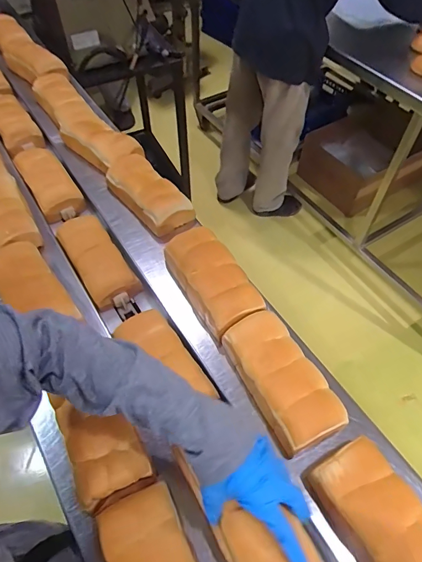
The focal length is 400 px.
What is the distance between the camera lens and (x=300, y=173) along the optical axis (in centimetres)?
226.8

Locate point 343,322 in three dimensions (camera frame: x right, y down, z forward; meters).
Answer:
(0.593, 0.184, 1.783)

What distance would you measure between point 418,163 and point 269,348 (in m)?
1.982

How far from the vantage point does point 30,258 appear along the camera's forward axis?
0.639 metres

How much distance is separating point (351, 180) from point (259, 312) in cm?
154.6

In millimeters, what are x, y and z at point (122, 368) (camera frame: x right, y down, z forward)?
(-88, 87, 396)

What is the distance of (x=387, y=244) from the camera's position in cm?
195.0

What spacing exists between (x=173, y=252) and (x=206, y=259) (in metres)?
0.068

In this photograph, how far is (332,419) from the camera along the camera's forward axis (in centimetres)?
50.9

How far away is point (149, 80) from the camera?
2.427 meters

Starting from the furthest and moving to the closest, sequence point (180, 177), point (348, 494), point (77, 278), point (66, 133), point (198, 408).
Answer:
1. point (180, 177)
2. point (66, 133)
3. point (77, 278)
4. point (348, 494)
5. point (198, 408)

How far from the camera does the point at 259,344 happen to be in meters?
0.575

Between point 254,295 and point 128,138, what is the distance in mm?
473

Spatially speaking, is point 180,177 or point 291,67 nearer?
point 291,67

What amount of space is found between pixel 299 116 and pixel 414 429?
1.227 metres

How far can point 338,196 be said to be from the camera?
6.666ft

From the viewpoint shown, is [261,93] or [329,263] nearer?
[261,93]

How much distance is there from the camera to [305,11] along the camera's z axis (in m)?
1.232

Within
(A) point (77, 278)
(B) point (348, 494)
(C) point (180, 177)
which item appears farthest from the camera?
(C) point (180, 177)

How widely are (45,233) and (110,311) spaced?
0.184m

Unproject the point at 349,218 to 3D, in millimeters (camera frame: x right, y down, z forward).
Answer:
(711, -321, 2045)

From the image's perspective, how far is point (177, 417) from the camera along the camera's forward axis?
392mm

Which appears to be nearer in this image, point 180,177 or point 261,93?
point 261,93
